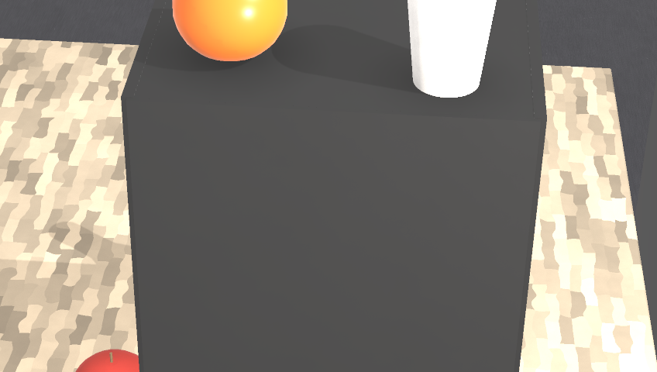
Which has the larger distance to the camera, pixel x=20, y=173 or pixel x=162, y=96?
Pixel x=20, y=173.
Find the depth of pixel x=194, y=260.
That's 3.7 feet.
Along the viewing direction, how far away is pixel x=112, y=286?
Approximately 5.4 feet.
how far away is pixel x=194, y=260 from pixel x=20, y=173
Roughly 2.5 feet.
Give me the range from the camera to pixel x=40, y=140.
Looks like 6.2 feet.
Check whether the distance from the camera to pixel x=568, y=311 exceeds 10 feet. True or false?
False
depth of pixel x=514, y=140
The camera is 3.4 feet from pixel x=514, y=140.
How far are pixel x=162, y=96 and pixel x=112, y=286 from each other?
Roughly 2.1 feet in a straight line.
